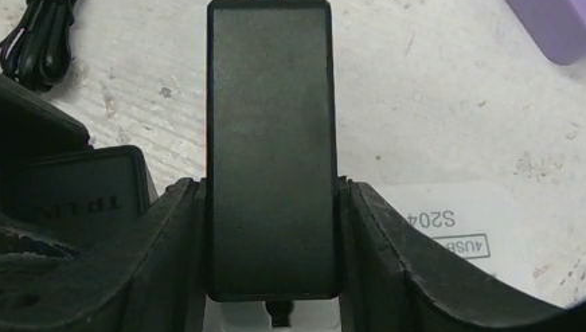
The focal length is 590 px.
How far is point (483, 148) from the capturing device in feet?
0.729

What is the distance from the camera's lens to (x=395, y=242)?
0.100 meters

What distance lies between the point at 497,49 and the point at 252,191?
144mm

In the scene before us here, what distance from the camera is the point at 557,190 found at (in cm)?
22.2

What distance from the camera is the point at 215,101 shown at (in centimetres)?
13.3

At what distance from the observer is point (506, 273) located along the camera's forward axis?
211 mm

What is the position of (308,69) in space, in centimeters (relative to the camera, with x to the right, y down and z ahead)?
(0.4, -2.2, 13.4)

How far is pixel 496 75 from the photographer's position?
22.8 cm

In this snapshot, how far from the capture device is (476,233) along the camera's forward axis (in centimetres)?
21.6

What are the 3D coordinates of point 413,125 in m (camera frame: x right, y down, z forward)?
(0.045, -0.015, 0.221)

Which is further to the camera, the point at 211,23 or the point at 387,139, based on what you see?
the point at 387,139

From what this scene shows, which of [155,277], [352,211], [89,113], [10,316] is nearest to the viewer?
[10,316]

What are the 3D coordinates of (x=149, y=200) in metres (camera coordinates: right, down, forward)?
(-0.032, 0.008, 0.130)

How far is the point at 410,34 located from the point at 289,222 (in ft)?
0.412

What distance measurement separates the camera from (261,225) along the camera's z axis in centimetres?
13.0

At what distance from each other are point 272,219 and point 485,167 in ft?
0.392

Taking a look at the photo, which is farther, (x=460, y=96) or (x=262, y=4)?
(x=460, y=96)

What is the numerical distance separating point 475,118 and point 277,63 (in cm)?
11.6

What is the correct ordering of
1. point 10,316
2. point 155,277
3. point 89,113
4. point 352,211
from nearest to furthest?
point 10,316 → point 155,277 → point 352,211 → point 89,113

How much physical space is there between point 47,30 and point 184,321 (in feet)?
0.438

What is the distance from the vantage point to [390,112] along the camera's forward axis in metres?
0.221

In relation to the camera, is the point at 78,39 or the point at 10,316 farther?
the point at 78,39

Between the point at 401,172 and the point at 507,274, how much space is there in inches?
2.02
